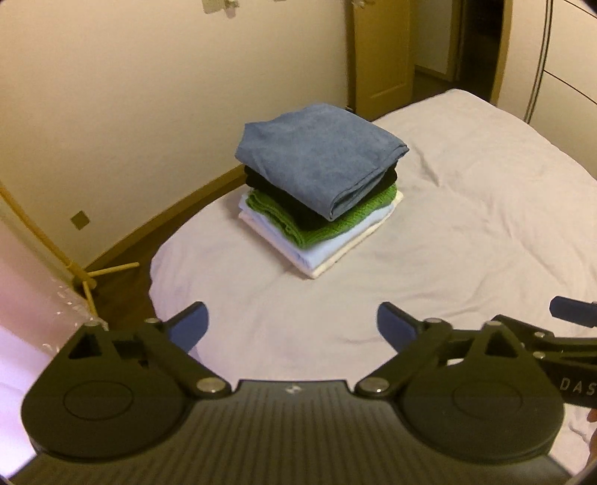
(1) I want the depth gap: how far behind point (121, 206) is point (380, 105)? Round it.
Solution: Point (380, 105) sits 75 cm further back.
(2) What's the camera depth reading for point (294, 150)? Round it.
Solution: Estimated at 49 cm.
(3) What's the distance from my viewpoint to point (463, 261)? Round it.
Solution: That's 54 cm.
(4) Would point (277, 209) be more than 20 cm from the camera in this shot? Write 1 for yes and 0 for no.
Solution: 1
